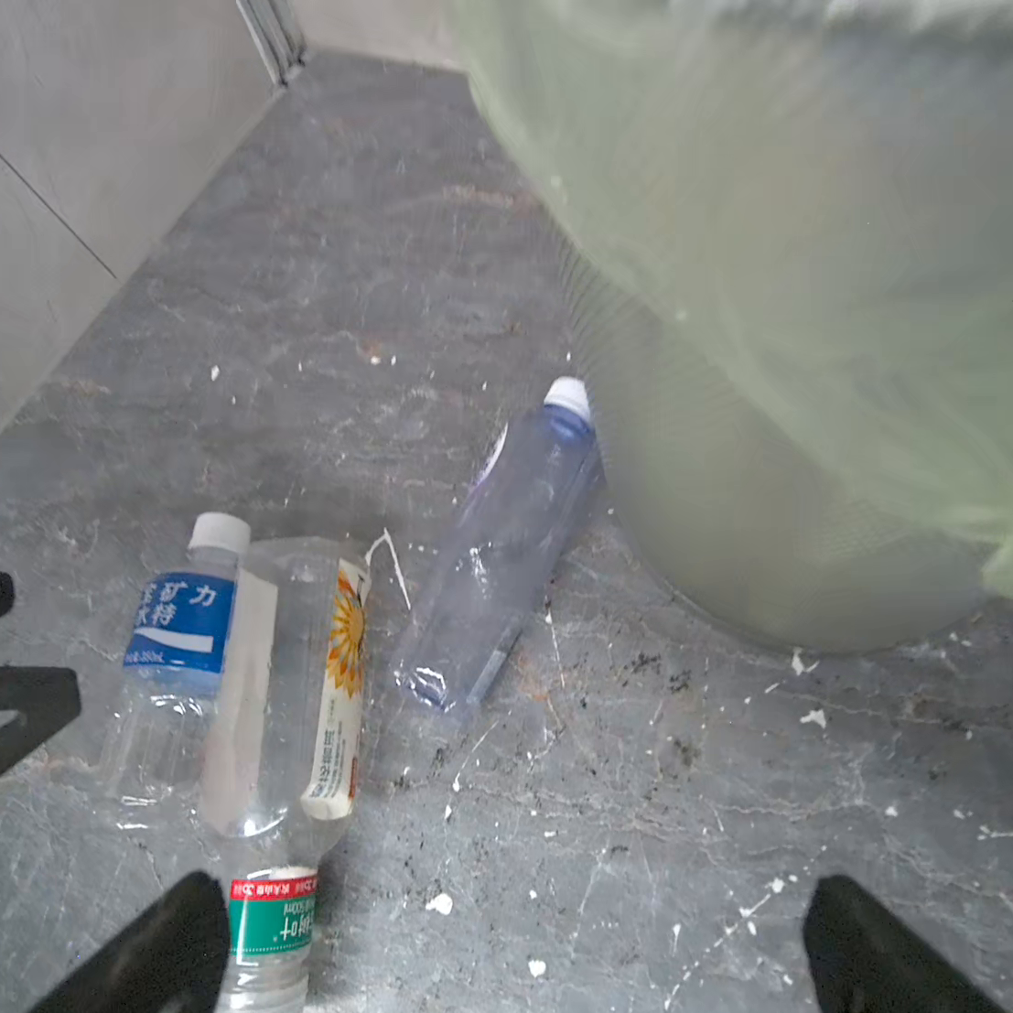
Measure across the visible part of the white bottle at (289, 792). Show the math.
Actual size ≈ 7.0 cm
Edges: (199, 780), (354, 802)
Size in pixels = √((354 − 199)² + (802 − 780)²) = 157 px
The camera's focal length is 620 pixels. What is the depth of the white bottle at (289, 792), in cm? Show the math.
Distance = focal length × actual size ÷ size in pixels = 620 × 7.0 ÷ 157 = 27.6 cm
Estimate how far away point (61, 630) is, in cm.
40.3
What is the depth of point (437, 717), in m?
0.331
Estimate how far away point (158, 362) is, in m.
0.479
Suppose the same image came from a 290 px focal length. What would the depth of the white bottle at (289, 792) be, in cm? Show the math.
Distance = focal length × actual size ÷ size in pixels = 290 × 7.0 ÷ 157 = 12.9 cm
